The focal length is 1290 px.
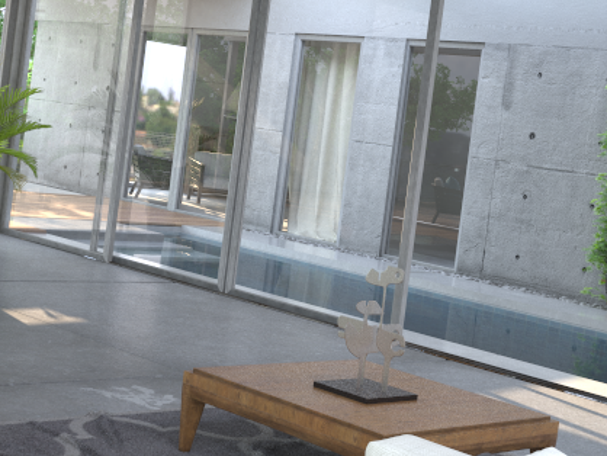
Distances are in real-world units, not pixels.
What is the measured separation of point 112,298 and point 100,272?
135 centimetres

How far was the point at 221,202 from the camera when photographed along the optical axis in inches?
402

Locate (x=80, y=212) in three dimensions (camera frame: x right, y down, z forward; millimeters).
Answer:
(-1980, -139, 11454)

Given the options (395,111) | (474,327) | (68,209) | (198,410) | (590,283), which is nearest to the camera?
(198,410)

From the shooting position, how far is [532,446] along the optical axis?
5.13m

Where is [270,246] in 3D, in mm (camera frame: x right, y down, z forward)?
(-247, 134, 9785)

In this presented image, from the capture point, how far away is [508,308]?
12.0 m

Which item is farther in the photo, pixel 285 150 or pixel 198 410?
pixel 285 150

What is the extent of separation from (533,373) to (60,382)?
10.7 ft

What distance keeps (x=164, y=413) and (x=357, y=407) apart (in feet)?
4.30

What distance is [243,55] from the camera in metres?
10.1

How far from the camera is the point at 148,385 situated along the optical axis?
649 centimetres

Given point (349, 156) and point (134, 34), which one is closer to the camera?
point (349, 156)

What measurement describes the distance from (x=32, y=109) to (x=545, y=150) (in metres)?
5.09

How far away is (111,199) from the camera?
11124 millimetres

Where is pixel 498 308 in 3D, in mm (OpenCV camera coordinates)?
(1793, 734, 11898)

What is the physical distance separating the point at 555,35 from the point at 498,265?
2.42 metres

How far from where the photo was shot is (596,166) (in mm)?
12556

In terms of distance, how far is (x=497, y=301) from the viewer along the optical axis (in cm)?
1214

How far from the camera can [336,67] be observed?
30.7 ft

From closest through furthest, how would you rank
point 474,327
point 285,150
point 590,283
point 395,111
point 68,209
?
point 395,111
point 285,150
point 474,327
point 68,209
point 590,283

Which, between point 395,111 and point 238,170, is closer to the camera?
point 395,111

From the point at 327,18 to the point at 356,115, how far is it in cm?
81
